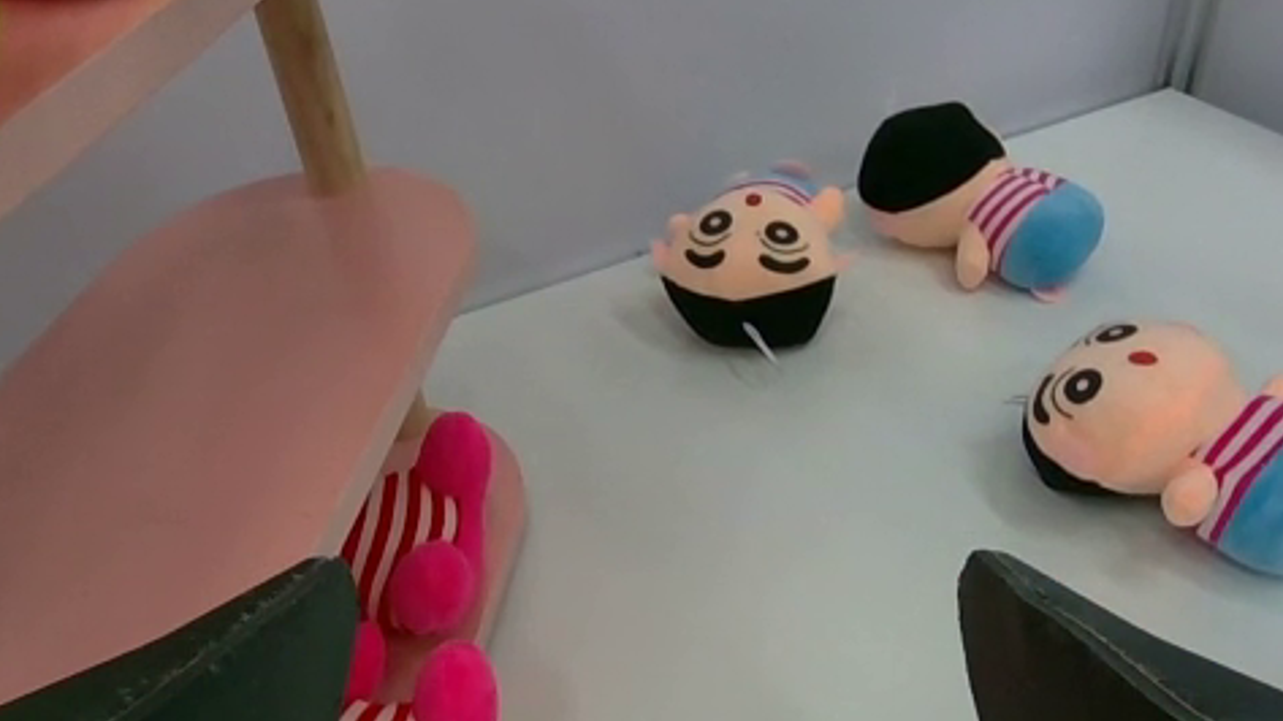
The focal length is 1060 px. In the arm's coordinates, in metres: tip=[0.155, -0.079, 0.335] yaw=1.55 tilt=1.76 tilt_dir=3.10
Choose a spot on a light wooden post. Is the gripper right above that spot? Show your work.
Light wooden post: at (291, 17)
Going straight down, the gripper lands: below the image
Gap right in the image ≈ -0.172 m
Gap up in the image ≈ 0.391 m
Image right, in the arm's axes = (cos(yaw), sin(yaw)) = (cos(1.55), sin(1.55)) = (0.021, 1.000)
Image up, in the arm's axes = (-sin(yaw), cos(yaw)) = (-1.000, 0.021)
Move = gap right × image right + gap up × image up = -0.172 × (0.021, 1.000) + 0.391 × (-1.000, 0.021) = (-0.395, -0.164) m
Target = tip + move = (0.155, -0.079) + (-0.395, -0.164) = (-0.240, -0.243) m
Length of the move = √((-0.395)² + (-0.164)²) = 0.428 m
Lined up (within 0.02 m)? 0.428 ≥ 0.02, so no
